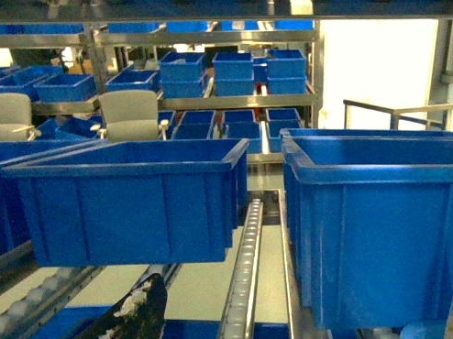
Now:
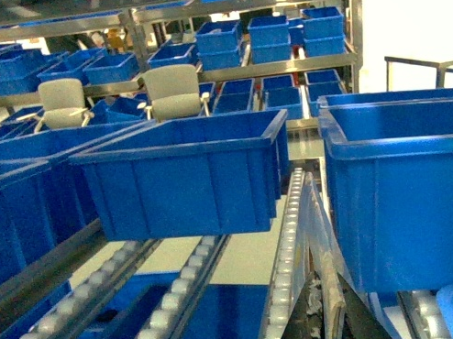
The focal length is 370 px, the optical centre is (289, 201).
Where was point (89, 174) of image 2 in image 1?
[24, 190]
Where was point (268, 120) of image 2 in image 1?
[229, 147]
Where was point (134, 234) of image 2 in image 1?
[71, 259]
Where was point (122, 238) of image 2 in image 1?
[56, 264]
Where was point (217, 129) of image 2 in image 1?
[174, 152]
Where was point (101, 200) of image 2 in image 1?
[35, 219]
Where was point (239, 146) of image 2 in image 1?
[197, 169]
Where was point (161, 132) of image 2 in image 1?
[113, 151]
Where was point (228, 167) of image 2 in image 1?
[184, 190]
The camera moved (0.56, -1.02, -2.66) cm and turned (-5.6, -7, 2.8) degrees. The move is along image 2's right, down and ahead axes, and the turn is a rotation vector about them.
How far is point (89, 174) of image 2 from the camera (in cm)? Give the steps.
Same point in image 1: (24, 190)
Lens distortion: small
Corrected for the turn = (24, 190) rotated by (5.6, 7, -2.8) degrees = (85, 167)
Parallax in y = 167 - 174 = -7 px, too small to triangulate
Depth by eye: about 63.4 cm
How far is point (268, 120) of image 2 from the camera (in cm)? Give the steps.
Same point in image 1: (229, 147)
Lens distortion: small
Corrected for the turn = (229, 147) rotated by (5.6, 7, -2.8) degrees = (271, 112)
Parallax in y = 112 - 120 = -8 px, too small to triangulate
Depth by eye: about 98.7 cm
